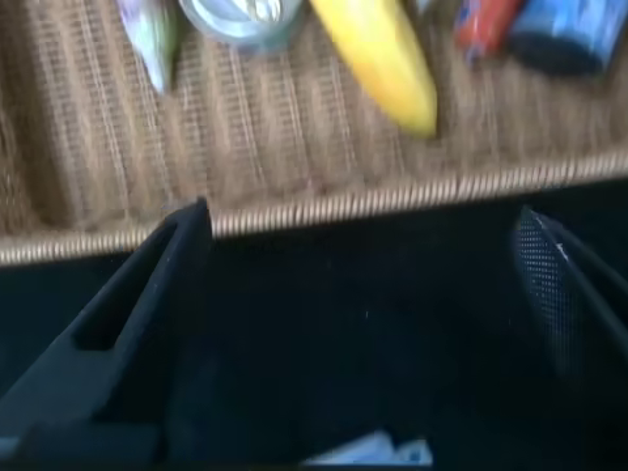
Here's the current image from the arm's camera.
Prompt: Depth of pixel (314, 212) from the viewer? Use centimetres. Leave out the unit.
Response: 19.3

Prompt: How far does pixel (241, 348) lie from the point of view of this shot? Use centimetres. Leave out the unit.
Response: 27.7

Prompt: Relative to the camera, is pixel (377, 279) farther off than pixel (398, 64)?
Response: Yes.

